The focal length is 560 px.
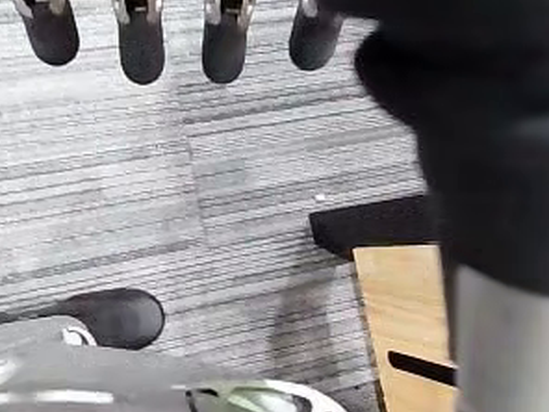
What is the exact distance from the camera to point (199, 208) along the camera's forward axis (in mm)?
618

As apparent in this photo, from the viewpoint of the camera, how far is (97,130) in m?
0.59

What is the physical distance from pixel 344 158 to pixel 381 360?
0.23m

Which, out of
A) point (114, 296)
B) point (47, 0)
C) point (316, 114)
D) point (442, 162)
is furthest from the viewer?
point (316, 114)

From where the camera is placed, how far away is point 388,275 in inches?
21.93

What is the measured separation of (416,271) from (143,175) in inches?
11.62

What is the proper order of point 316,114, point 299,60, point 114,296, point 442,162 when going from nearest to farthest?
1. point 442,162
2. point 299,60
3. point 114,296
4. point 316,114

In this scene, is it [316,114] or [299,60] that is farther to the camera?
[316,114]

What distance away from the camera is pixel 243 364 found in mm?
609

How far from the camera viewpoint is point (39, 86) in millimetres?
577

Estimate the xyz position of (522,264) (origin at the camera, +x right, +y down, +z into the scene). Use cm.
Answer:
(2.7, 0.6, 6.7)

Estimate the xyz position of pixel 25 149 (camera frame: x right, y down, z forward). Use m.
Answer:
(-0.263, -0.060, 0.561)

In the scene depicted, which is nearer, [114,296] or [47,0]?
[47,0]

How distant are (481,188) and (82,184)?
56.2cm

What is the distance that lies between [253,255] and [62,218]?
0.699ft

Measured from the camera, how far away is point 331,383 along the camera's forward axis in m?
0.64

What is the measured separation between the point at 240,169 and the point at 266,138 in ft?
0.17

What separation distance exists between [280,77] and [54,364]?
57.8cm

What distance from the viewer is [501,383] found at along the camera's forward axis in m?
0.08

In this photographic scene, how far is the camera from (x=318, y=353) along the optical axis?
25.20 inches

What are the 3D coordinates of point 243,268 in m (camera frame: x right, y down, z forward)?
(-0.035, 0.069, 0.625)

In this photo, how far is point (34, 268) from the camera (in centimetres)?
54.8

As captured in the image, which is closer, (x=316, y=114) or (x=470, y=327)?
(x=470, y=327)
